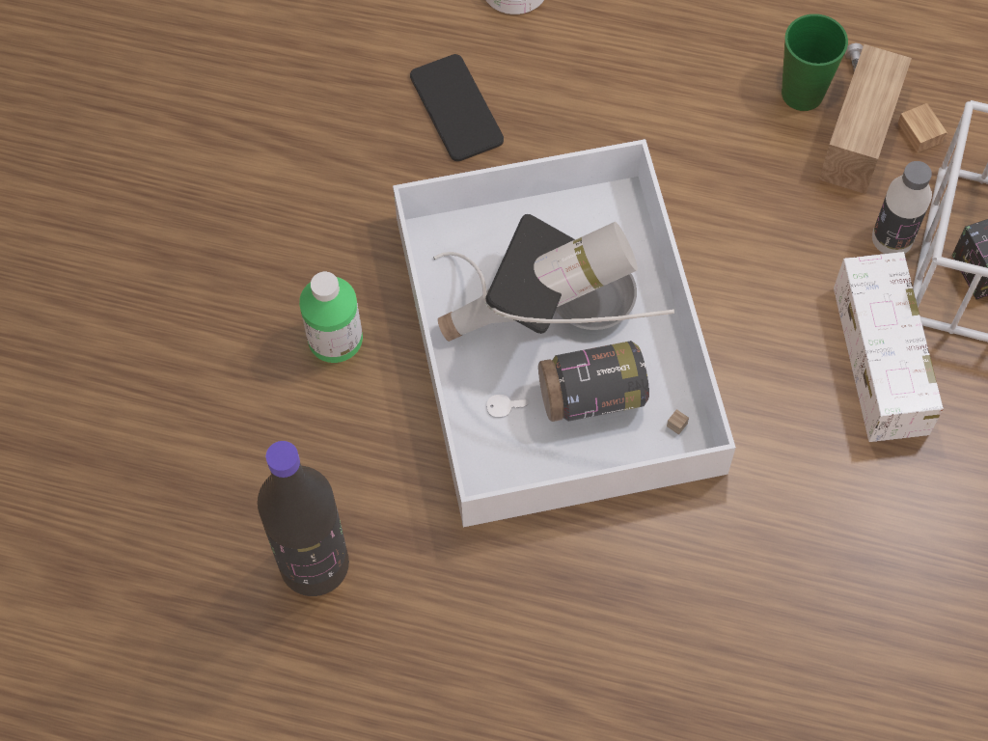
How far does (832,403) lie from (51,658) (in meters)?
0.902

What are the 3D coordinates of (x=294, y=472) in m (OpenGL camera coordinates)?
(-0.187, -0.096, -1.671)

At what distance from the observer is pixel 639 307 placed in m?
2.061

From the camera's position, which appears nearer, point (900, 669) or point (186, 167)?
point (900, 669)

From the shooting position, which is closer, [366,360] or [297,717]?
[297,717]

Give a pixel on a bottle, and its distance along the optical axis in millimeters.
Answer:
[302, 524], 1740 millimeters

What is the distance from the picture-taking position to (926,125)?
2142 mm

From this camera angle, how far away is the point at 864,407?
1.993 meters

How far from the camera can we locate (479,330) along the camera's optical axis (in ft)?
6.726

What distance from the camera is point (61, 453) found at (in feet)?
6.533

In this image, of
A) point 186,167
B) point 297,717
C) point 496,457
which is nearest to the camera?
point 297,717

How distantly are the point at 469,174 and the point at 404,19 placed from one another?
29.8 cm

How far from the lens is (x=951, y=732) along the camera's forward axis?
6.058 ft

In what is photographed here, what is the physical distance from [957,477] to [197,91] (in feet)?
3.354

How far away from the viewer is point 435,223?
6.930 ft

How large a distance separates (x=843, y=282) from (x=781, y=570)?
34.3cm

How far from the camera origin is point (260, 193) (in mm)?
2136

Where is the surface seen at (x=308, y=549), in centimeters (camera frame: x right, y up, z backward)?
(-18.7, -18.0, -178.6)
